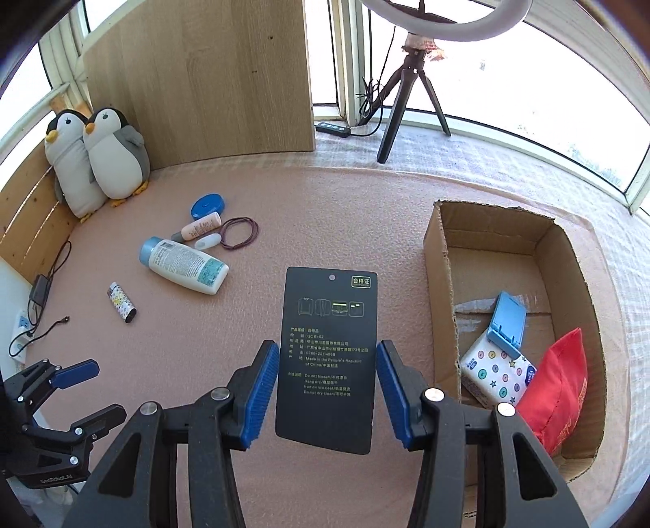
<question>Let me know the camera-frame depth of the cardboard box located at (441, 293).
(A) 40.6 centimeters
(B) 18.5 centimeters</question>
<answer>B</answer>
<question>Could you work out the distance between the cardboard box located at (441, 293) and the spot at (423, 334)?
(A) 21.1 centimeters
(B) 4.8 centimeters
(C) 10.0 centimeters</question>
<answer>B</answer>
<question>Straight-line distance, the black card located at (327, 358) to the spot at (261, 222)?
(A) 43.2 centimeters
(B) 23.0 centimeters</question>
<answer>B</answer>
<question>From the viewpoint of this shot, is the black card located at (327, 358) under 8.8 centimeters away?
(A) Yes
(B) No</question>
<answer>B</answer>
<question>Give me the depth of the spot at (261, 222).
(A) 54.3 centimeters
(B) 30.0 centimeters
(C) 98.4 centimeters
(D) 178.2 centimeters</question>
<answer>B</answer>
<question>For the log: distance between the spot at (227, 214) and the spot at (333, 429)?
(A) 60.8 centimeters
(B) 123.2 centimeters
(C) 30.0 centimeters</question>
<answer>C</answer>
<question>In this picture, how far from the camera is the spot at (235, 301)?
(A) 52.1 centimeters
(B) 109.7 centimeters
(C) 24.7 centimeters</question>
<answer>C</answer>
